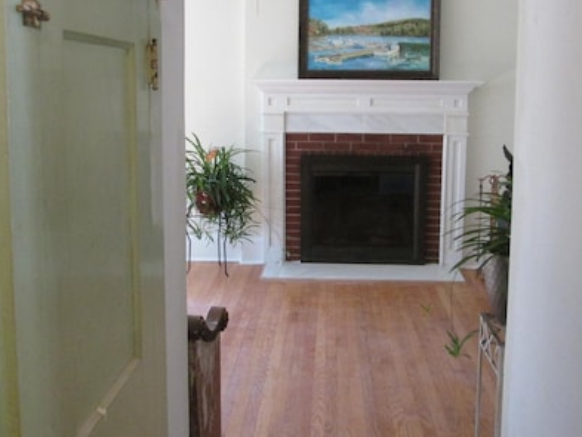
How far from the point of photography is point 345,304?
497 cm

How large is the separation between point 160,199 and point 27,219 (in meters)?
0.72

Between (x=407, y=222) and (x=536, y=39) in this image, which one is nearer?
(x=536, y=39)

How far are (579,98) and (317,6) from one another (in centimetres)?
421

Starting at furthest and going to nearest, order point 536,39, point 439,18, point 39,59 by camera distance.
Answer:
point 439,18, point 536,39, point 39,59

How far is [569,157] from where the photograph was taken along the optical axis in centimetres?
157

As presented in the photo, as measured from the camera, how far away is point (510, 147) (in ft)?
18.6

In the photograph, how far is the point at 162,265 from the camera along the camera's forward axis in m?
1.72

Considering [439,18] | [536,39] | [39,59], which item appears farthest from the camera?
[439,18]

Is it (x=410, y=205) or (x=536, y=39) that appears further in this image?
(x=410, y=205)

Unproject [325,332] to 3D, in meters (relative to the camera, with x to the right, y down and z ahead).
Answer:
(0.21, 0.69, 4.44)

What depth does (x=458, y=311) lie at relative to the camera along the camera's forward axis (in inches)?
191

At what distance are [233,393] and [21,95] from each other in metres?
2.86

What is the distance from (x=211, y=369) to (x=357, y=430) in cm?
105

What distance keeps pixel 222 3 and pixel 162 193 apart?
168 inches

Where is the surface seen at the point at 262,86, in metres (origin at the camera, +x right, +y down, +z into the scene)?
(-0.21, -1.00, 5.51)

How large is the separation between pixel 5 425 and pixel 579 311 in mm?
1113

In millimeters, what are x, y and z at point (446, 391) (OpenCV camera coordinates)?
(770, 855, 3629)

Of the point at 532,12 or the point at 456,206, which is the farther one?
the point at 456,206

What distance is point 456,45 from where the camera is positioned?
217 inches

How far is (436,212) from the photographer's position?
5.69 metres

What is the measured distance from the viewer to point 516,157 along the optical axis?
202cm

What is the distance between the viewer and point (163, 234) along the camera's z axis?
1747 millimetres
